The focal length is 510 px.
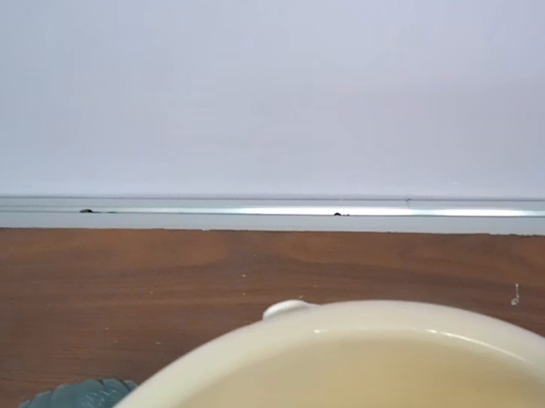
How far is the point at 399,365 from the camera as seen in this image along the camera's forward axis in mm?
162

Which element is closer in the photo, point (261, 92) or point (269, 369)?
point (269, 369)

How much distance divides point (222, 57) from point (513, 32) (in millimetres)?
193

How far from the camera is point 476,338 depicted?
155mm

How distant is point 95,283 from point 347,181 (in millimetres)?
231

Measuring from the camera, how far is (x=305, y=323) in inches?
6.61

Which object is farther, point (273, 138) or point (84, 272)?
point (84, 272)

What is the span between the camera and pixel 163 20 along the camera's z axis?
37.1 centimetres

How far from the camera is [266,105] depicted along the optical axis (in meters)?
0.40

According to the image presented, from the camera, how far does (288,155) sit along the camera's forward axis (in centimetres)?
42.2

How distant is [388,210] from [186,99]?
0.18m

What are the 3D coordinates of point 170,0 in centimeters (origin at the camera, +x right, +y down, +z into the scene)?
(-6.2, -11.8, 36.1)

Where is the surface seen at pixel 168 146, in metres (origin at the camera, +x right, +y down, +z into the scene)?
(-0.081, -0.040, 0.440)

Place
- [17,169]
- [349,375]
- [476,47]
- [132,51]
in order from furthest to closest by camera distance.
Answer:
1. [17,169]
2. [132,51]
3. [476,47]
4. [349,375]

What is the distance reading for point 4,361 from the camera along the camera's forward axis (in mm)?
412

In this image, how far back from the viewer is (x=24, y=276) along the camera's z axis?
0.47 meters

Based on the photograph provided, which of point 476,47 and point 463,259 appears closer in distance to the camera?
point 476,47

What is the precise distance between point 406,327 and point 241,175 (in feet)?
0.97

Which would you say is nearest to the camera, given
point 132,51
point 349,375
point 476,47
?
point 349,375

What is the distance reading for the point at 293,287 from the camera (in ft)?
1.37

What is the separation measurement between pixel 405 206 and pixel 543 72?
14.1 cm

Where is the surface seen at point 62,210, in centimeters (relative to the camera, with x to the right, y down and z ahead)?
(-19.2, 1.0, 50.7)

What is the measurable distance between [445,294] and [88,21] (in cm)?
31.4
